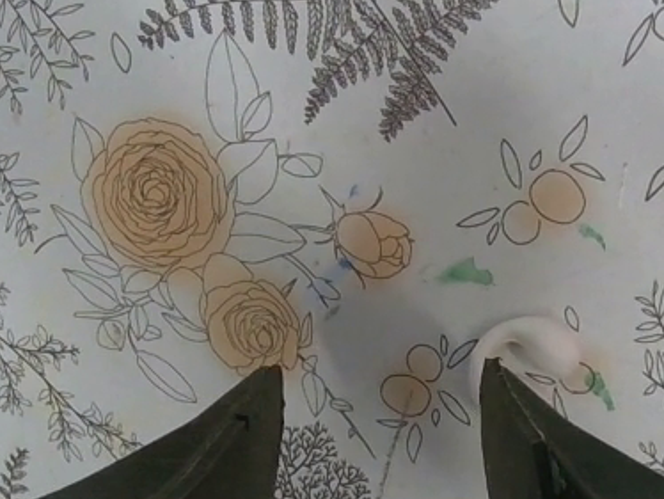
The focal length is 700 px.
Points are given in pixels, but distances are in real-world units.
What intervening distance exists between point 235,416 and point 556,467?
0.165 feet

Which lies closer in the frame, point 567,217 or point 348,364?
point 567,217

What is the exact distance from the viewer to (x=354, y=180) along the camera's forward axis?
0.166 meters

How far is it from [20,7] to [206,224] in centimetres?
7.1

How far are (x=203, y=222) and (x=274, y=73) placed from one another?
0.135 ft

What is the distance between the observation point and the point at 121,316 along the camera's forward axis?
0.192 meters

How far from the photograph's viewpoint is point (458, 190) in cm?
15.9

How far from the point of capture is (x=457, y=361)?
0.167 meters

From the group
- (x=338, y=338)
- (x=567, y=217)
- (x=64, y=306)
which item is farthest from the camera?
(x=64, y=306)

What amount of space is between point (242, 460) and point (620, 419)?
0.098m

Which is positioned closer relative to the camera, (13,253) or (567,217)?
(567,217)

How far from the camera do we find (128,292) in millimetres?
190

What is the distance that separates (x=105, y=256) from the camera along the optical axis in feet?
0.622

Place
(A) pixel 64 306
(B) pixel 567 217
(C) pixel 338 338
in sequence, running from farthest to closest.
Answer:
(A) pixel 64 306 > (C) pixel 338 338 > (B) pixel 567 217

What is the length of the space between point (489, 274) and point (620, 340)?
34 mm

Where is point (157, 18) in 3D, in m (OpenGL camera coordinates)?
(-0.041, 0.055, -0.173)

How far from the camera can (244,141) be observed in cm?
17.2

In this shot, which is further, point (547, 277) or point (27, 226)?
point (27, 226)

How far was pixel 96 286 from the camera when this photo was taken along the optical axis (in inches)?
7.58

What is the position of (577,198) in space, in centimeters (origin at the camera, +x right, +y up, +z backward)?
(5.5, 1.1, -15.2)

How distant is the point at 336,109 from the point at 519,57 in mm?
43

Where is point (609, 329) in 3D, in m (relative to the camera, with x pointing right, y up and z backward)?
(0.064, -0.018, -0.155)

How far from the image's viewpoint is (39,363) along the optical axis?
0.203 metres
